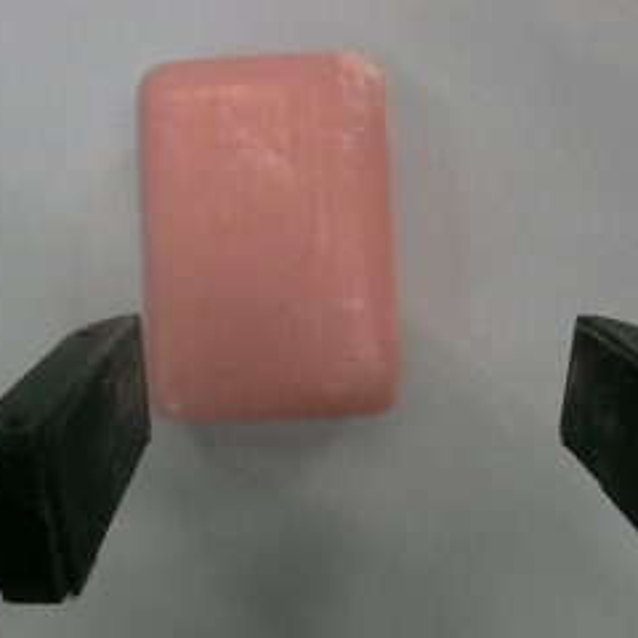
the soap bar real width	5.0 cm.
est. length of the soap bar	7.3 cm.
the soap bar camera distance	11.4 cm.
